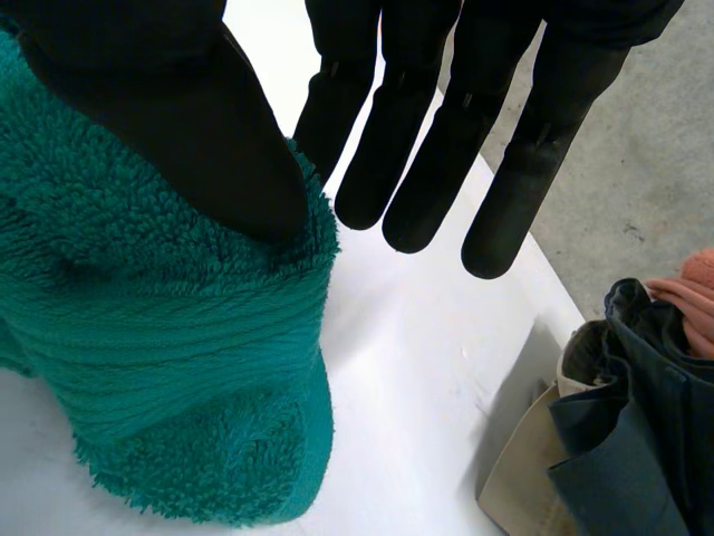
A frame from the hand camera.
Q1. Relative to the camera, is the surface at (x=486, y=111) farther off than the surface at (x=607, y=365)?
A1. No

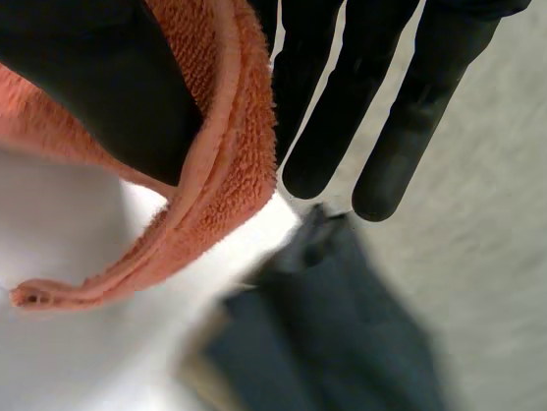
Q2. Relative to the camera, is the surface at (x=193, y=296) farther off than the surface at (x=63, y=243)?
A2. Yes

